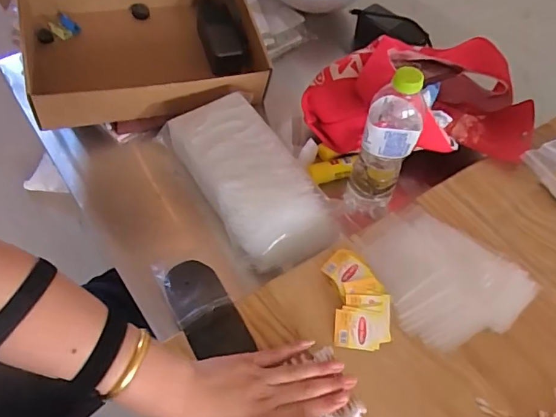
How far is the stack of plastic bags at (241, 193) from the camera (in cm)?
64.4
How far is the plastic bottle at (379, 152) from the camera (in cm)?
60.0
